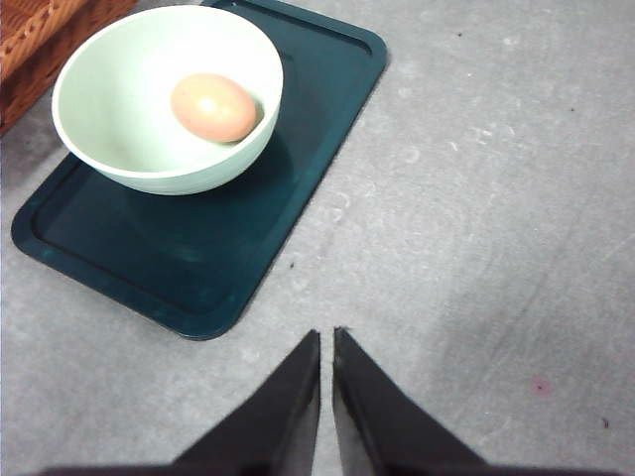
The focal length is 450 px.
Need depth of pixel 152,57 from the camera. Give it in centimeters.
28.6
How far does pixel 104,73 sit from pixel 152,57, in centimeters?
3.3
Compared with pixel 130,385, is pixel 441,191 closer to the camera? True or false?
False.
